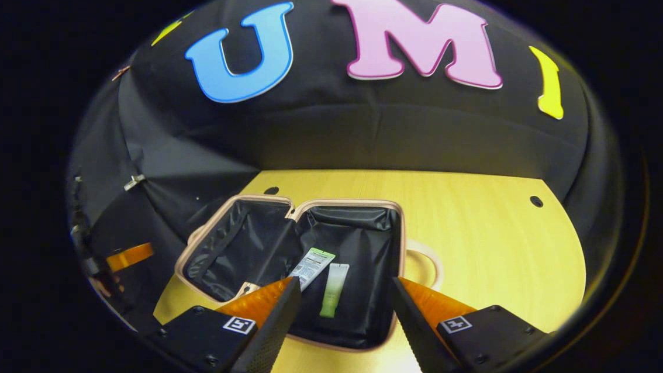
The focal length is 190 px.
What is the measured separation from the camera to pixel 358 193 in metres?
0.514

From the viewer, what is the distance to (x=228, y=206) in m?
0.468

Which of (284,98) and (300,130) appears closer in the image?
(284,98)

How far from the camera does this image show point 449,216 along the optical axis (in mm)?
378

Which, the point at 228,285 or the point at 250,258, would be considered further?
the point at 250,258

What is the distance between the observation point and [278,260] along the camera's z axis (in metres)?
0.310

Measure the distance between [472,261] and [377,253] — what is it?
19.8cm

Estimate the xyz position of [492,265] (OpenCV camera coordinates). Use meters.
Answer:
(0.319, 0.169, 0.237)

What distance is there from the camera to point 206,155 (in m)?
0.613

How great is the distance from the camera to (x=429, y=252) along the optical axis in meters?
0.270

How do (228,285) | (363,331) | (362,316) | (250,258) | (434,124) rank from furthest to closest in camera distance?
(434,124) → (250,258) → (228,285) → (362,316) → (363,331)

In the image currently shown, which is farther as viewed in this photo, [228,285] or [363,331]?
[228,285]

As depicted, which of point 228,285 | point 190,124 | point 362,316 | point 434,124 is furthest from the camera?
point 190,124

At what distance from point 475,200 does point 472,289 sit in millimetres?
286

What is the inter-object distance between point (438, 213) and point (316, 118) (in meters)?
0.397

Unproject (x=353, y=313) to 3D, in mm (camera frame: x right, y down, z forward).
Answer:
(32, 225, 230)

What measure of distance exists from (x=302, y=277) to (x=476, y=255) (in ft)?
1.140

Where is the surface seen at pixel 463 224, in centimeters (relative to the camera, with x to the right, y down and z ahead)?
(30.4, 9.3, 34.7)

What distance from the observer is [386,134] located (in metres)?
0.445

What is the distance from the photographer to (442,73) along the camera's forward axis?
0.906 ft

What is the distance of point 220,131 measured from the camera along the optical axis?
519 millimetres

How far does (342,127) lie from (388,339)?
1.596ft

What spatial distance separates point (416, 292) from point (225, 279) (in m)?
0.346
